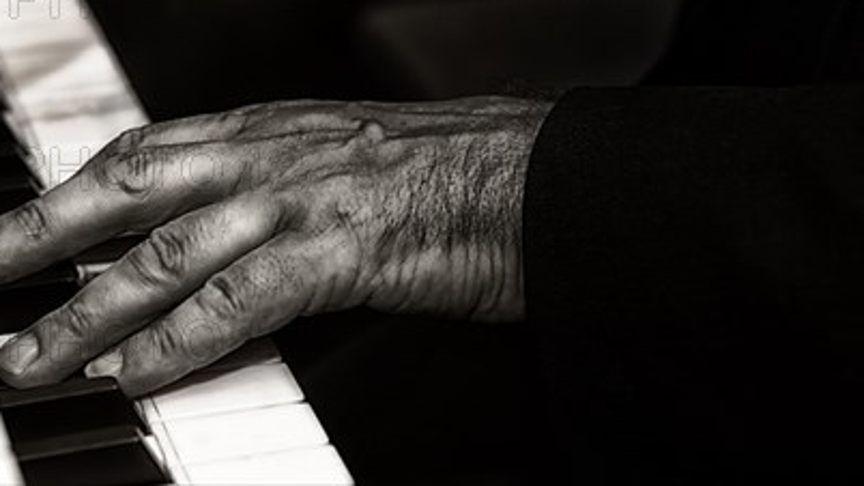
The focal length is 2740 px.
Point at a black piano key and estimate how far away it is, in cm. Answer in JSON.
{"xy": [63, 413], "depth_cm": 80.4}
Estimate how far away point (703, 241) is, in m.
0.810
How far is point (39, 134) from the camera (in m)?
0.948
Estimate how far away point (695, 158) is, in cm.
81.9
